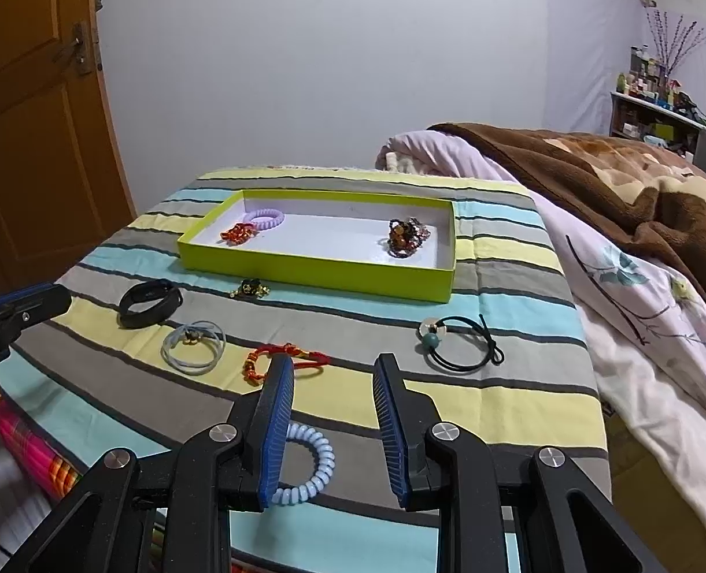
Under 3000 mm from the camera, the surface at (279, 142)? Yes
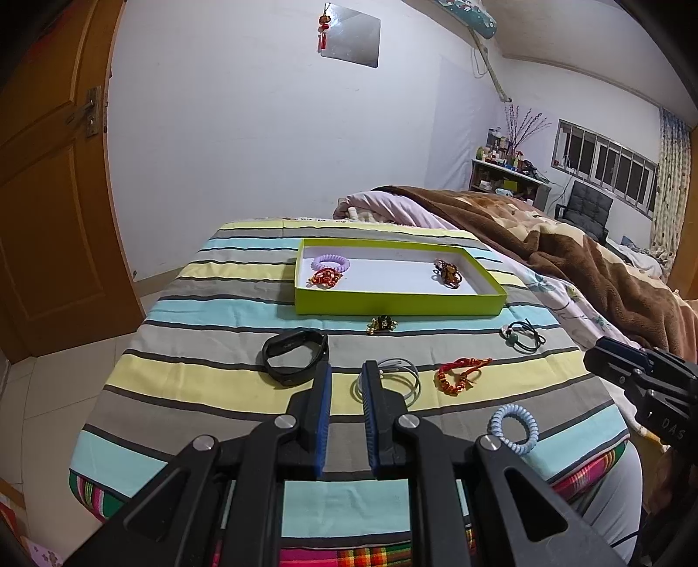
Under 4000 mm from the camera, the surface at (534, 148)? Yes
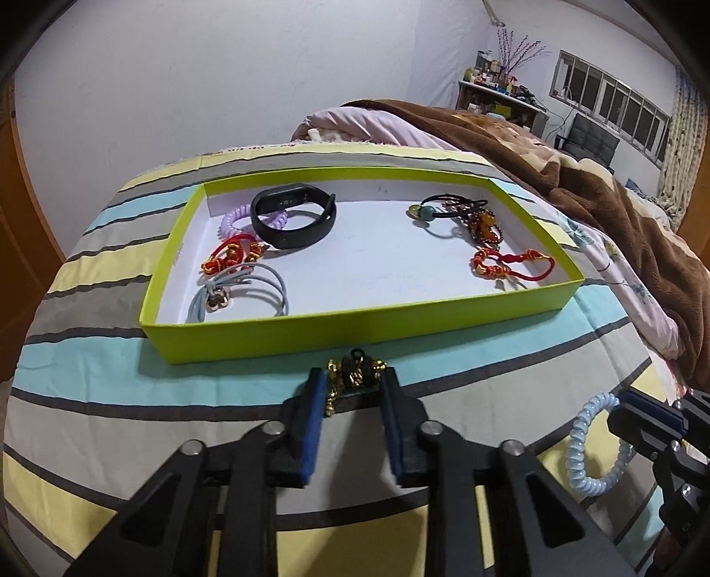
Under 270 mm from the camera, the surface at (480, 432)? Yes
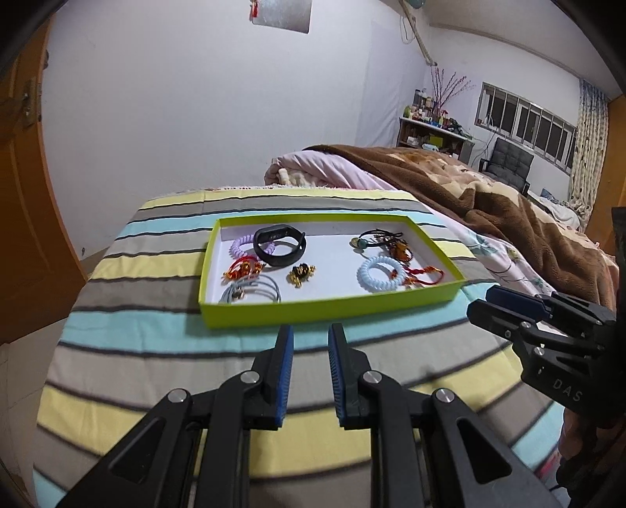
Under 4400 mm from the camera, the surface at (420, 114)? Yes
